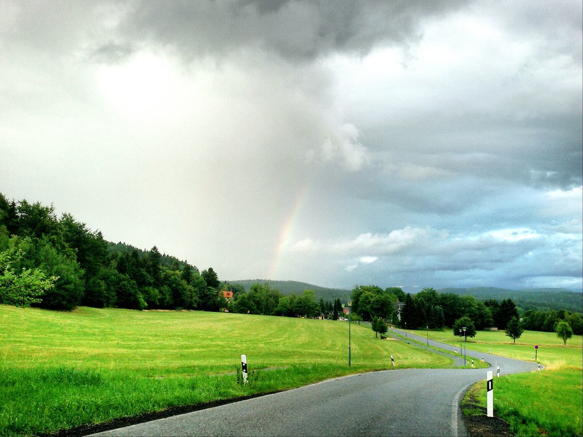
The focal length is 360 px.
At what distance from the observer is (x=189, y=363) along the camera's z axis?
84.2ft

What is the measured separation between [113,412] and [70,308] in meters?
59.5

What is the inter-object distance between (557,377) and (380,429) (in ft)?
112

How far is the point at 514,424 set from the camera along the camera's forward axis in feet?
32.9

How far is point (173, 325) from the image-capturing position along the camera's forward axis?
68438 millimetres

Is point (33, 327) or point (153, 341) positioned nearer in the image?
point (33, 327)

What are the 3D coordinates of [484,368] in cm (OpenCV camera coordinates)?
(2348, 1828, 4366)

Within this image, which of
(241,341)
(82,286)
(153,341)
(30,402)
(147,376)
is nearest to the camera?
(30,402)

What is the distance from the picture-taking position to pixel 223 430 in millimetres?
7520

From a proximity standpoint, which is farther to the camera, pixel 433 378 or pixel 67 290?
pixel 67 290

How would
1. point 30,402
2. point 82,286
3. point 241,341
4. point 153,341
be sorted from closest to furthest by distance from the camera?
1. point 30,402
2. point 153,341
3. point 241,341
4. point 82,286

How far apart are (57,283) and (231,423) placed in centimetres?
5532

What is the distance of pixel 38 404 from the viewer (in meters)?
9.02

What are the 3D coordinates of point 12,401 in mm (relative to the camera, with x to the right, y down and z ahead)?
(-7058, 4638, 9094)

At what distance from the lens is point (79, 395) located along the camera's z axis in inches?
396

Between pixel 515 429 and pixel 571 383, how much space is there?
27.1 m

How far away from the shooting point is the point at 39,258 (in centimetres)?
4591

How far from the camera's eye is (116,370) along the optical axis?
18312mm

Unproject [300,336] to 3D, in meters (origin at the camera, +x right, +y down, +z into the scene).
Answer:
(1.93, 24.44, 74.31)

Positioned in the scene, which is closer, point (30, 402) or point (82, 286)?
point (30, 402)

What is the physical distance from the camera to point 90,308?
71625 millimetres

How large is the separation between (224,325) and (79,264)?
31803mm

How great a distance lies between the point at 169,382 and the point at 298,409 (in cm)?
646
